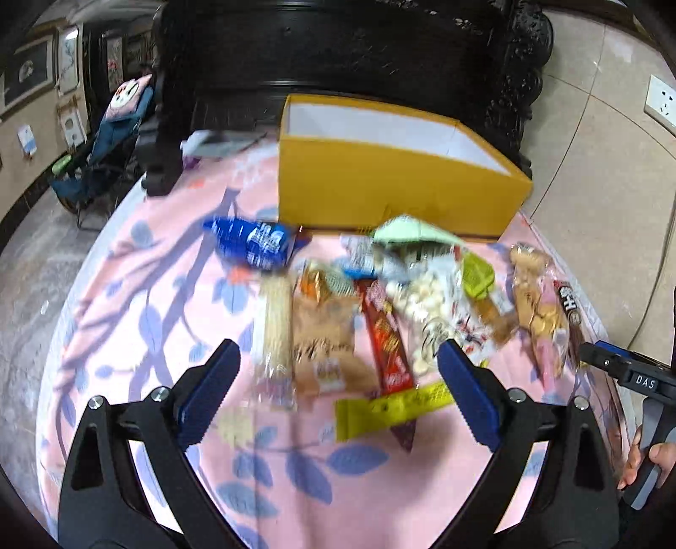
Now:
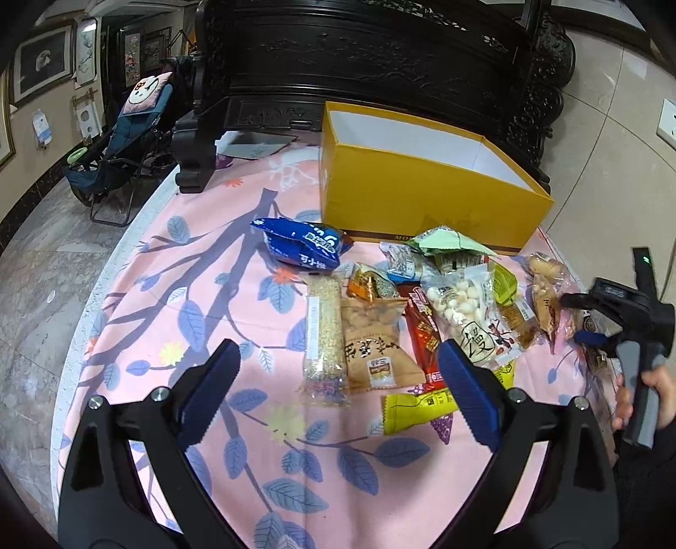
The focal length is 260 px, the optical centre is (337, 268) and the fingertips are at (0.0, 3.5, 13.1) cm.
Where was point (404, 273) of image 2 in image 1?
[362, 268]
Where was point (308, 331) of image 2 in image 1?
[254, 333]
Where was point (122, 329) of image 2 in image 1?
[90, 335]
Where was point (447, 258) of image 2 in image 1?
[411, 249]
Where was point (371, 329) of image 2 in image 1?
[320, 329]
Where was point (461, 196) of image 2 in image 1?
[425, 182]
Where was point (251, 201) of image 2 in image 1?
[212, 201]
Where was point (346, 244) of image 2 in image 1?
[300, 240]
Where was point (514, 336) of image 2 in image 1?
[487, 332]
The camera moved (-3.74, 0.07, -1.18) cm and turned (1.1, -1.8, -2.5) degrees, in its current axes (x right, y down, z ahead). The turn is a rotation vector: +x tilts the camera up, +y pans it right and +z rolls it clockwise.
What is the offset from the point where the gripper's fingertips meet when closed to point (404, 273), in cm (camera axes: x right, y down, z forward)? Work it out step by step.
Match in image 1: (362, 268)
Lens distortion: small
Without the rotation = (362, 268) rotated by (-1.1, 1.8, 2.5) degrees = (370, 274)
Shift in x = 370 - 404 = -34 px
Pixels from centre = 370 - 337 = 33 px
Depth = (focal length * move right - pixels from centre * move ahead) / shift = (260 * (-3.74) - 33 * (-1.18)) / (-34) = (-972.4 - (-38.94)) / (-34) = -933.46 / (-34) = 27.5 cm
Right of the camera ≈ 7.3 cm
Down from the camera ≈ 0.5 cm
From the fingertips = (right, down, depth) - fingertips = (7.3, 0.5, 27.5) - (0.0, 3.5, 13.1) = (7.3, -3.0, 14.4) cm
Is that point where the fingertips would close? no
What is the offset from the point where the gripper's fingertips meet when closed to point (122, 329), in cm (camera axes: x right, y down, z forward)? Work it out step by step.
Match in image 1: (90, 335)
Lens distortion: too large to triangulate
Depth by eye ≈ 18.1 cm
Right of the camera ≈ -20.6 cm
Down from the camera ≈ 5.9 cm
From the fingertips = (right, down, depth) - fingertips = (-20.6, 5.9, 18.1) - (0.0, 3.5, 13.1) = (-20.6, 2.4, 5.0) cm
Is that point where the fingertips would close? no
